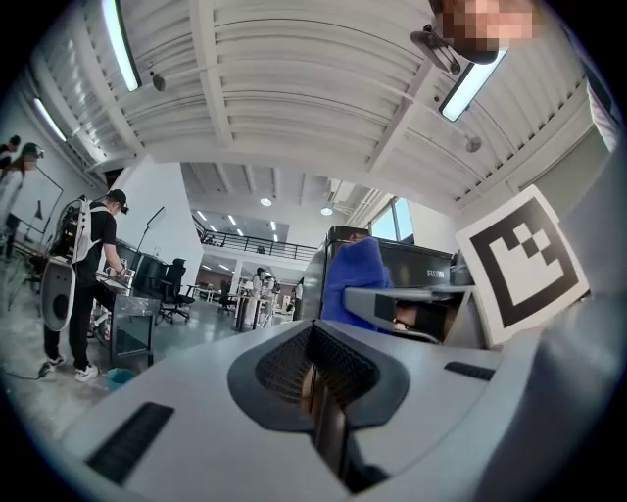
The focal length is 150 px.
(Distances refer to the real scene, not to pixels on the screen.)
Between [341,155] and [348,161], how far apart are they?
12.0cm

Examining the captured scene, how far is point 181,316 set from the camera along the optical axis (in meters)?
2.550

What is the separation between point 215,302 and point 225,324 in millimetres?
3406

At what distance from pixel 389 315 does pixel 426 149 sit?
7.709ft

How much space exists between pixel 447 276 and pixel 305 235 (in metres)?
6.868

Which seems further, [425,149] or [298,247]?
[298,247]

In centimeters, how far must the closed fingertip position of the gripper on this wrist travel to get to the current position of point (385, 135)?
197.6

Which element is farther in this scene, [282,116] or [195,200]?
[195,200]

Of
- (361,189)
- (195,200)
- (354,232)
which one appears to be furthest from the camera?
(195,200)

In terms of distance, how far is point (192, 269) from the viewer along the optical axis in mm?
4297

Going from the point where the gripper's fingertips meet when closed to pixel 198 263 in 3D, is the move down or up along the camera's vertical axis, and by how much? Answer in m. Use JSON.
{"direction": "down", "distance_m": 0.474}

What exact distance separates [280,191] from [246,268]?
4008 mm

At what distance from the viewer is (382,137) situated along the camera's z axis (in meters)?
1.389

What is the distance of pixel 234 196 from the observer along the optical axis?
6719mm

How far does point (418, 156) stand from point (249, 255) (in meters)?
6.530

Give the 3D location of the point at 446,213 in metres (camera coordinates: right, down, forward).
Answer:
(2.367, -0.635, 2.052)

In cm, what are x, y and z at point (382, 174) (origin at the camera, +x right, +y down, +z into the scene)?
(96.3, -103.0, 179.0)

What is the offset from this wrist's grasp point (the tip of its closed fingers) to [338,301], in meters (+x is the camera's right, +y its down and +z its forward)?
(0.022, 0.006, 0.052)

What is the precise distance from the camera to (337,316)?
0.510 ft

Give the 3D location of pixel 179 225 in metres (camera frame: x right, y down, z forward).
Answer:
(-3.598, -0.631, 3.218)

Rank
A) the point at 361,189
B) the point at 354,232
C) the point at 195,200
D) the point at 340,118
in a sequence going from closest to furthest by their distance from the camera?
the point at 354,232
the point at 340,118
the point at 361,189
the point at 195,200

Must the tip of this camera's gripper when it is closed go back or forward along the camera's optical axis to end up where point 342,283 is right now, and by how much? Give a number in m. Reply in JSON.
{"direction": "forward", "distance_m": 0.055}

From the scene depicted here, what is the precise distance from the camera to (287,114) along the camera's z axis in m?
1.305

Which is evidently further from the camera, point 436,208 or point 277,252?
point 277,252

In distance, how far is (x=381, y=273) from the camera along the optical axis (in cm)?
14.8

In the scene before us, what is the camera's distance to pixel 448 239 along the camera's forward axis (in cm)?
230.1

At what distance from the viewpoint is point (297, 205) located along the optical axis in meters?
7.137
